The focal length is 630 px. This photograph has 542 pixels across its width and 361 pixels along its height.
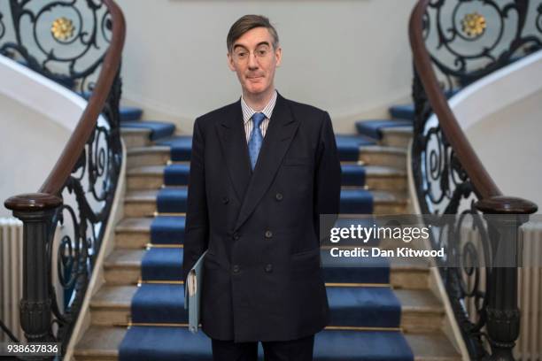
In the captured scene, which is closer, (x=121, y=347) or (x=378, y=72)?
(x=121, y=347)

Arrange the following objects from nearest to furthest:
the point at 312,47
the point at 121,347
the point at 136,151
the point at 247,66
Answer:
the point at 247,66, the point at 121,347, the point at 136,151, the point at 312,47

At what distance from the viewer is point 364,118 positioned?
6105 millimetres

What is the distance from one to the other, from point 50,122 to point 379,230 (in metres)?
3.12

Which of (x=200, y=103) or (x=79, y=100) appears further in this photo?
(x=200, y=103)

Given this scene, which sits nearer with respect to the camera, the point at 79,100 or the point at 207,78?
the point at 79,100

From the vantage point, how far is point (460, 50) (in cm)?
606

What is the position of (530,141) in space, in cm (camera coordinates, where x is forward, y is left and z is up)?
(512, -211, 32)

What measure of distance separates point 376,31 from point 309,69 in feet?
2.43

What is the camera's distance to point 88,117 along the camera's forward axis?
3.85 meters

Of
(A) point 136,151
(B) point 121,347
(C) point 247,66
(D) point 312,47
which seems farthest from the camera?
(D) point 312,47

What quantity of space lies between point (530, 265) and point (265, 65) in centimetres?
393

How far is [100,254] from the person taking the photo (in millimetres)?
4027

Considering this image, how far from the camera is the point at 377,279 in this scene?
3998 millimetres

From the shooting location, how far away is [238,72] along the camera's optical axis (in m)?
1.88

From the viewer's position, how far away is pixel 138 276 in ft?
13.2

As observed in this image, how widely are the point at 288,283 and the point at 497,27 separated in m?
4.94

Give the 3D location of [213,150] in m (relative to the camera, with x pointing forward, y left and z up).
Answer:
(1.96, 0.18, 0.09)

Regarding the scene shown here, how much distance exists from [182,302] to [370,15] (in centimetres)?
362

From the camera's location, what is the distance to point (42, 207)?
2863 millimetres

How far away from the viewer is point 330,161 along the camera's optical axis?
79.5 inches

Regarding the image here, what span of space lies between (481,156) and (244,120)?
143 inches

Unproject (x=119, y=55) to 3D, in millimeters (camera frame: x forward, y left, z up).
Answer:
(4477, 1079, 890)
